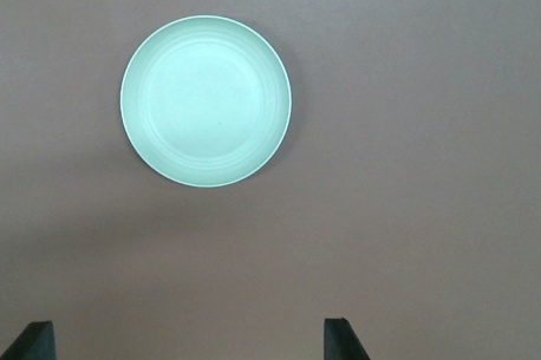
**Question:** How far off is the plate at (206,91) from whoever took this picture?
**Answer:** 0.610 metres

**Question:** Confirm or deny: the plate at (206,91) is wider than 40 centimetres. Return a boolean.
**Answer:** false

